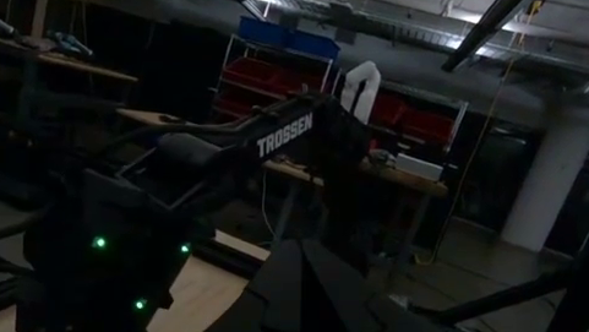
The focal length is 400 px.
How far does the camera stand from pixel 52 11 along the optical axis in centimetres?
447.1

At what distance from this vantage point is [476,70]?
4.660 metres

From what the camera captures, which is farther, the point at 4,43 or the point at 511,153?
the point at 511,153

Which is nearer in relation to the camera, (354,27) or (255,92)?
(255,92)

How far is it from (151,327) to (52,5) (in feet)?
16.927

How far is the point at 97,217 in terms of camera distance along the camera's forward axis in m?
0.256

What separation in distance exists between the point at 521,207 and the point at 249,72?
3365 mm

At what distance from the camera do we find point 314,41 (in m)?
4.115

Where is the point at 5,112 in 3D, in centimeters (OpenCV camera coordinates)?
(-238.9, -45.0, 310.5)

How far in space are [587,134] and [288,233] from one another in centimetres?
354.8

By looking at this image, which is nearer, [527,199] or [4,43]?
[4,43]

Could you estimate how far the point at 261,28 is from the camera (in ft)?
13.739

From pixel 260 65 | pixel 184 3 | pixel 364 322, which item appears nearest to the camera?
pixel 364 322

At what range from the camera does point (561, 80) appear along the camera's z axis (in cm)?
452.1

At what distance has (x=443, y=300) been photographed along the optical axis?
3.036 meters

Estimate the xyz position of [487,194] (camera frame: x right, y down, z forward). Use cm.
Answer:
(219.6, 32.9, 467.7)

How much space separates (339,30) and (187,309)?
15.384 feet

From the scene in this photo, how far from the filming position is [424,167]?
106.80 inches

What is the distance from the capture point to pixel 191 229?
323 millimetres

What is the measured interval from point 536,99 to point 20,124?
5.010 metres

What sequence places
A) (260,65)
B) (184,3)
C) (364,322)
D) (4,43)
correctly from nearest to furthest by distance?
(364,322), (4,43), (260,65), (184,3)

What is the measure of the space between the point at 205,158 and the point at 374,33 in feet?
15.743

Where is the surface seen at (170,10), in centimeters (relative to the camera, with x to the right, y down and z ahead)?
(-146.6, -183.0, 467.4)
